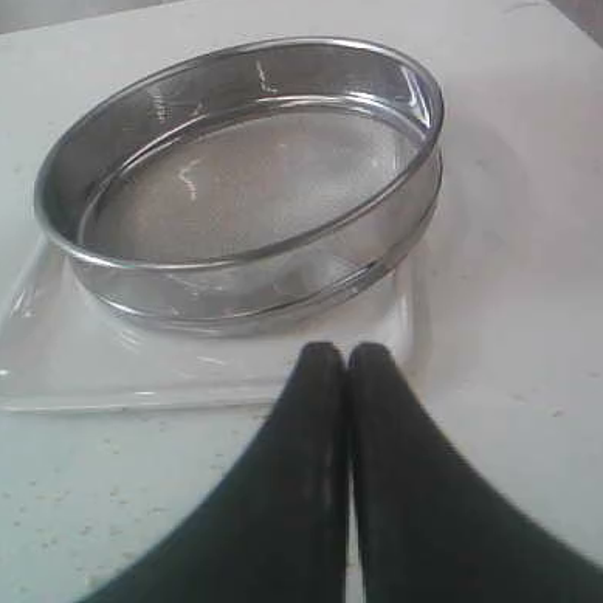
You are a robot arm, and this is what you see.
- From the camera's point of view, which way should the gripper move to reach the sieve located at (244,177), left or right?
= left
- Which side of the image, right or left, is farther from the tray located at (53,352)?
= right
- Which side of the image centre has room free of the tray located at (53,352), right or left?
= right
